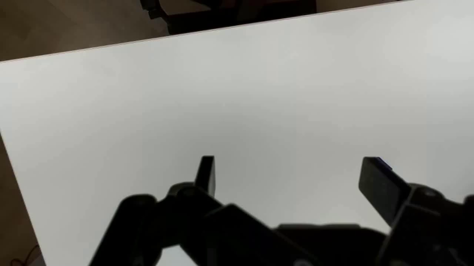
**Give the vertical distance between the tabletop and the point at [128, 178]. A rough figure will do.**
Around 0 cm

